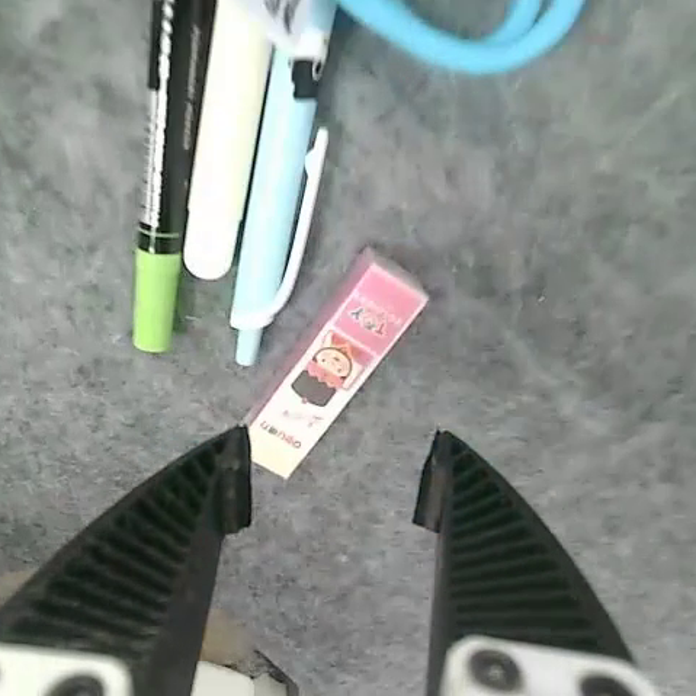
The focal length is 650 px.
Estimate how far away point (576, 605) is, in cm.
8.8
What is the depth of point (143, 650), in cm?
8.0
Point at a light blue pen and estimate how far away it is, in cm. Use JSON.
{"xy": [284, 159], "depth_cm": 14.9}
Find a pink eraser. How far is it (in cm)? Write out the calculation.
Location: (377, 302)
Edge pixels: (262, 465), (400, 269)
Apparent size = √((400 − 262)² + (465 − 269)²) = 240 px
Physical size ≈ 6.1 cm
Distance = focal length × physical size ÷ apparent size = 650 × 6.1 ÷ 240 = 16.5 cm
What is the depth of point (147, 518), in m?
0.104
